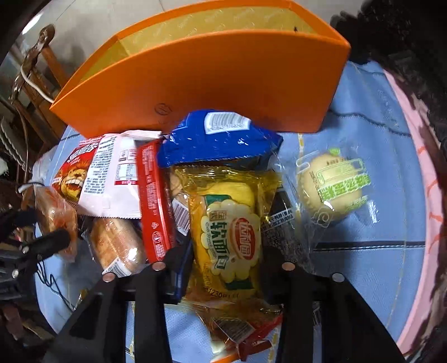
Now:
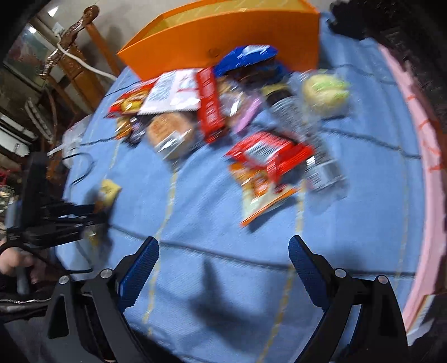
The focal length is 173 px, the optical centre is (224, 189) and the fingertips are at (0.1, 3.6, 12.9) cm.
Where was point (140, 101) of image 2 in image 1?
[77, 189]
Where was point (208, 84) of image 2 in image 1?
[151, 183]
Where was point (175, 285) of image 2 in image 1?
out of view
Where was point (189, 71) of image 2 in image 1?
[130, 144]
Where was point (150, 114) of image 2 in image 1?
[87, 215]
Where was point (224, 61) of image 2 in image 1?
[174, 140]
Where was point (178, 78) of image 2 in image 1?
[115, 156]
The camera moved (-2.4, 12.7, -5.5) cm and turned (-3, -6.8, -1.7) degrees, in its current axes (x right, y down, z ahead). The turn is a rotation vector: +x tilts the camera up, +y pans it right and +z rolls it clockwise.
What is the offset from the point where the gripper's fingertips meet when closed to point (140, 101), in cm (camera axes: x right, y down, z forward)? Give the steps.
Same point in image 1: (77, 189)
Lens distortion: too large to triangulate
Depth by eye ≈ 22.8 cm
Right of the camera ≈ -13.4 cm
Down from the camera ≈ -14.1 cm
Offset = (right, down, depth) − fingertips = (-13.4, -14.1, 22.8) − (0.1, 3.6, 12.9) = (-13.5, -17.7, 9.9) cm
Between the fingers? no
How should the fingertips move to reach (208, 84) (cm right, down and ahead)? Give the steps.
Same point in image 1: (151, 183)
Lens distortion: too large to triangulate
Depth by eye ≈ 20.3 cm
Right of the camera ≈ -2.1 cm
Down from the camera ≈ -14.2 cm
Offset = (right, down, depth) − fingertips = (-2.1, -14.2, 20.3) − (0.1, 3.6, 12.9) = (-2.2, -17.8, 7.4) cm
Between the fingers? no
